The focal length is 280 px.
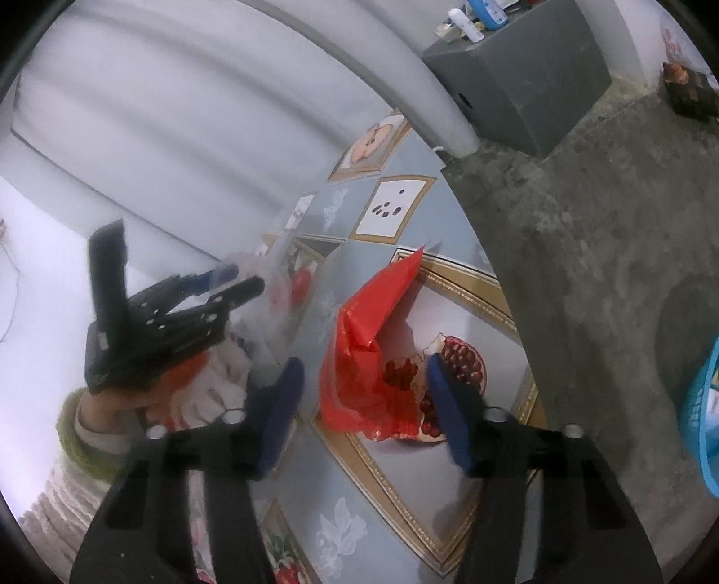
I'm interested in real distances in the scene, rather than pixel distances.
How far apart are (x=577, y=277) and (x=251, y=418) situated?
0.620 metres

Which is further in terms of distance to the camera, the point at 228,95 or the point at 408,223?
the point at 228,95

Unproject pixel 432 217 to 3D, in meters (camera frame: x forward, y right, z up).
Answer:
(0.173, 0.044, 0.053)

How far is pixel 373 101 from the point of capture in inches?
28.72

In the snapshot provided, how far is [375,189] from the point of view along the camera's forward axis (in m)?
0.240

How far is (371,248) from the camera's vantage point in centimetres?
20.7

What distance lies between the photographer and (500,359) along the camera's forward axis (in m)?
0.107

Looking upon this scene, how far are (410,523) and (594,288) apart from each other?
565 millimetres

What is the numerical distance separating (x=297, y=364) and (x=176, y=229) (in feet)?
4.455

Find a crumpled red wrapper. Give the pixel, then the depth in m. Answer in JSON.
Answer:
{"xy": [364, 351], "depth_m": 0.122}

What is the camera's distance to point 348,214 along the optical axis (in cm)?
25.8

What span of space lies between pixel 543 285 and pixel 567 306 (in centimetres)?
7.7

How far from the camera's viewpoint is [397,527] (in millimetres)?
99

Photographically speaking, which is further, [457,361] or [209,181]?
[209,181]

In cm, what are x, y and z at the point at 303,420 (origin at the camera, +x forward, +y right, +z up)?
(18.5, -4.5, -8.9)

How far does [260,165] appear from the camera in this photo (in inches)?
37.57

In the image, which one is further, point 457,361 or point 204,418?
point 204,418

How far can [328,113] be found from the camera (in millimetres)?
783
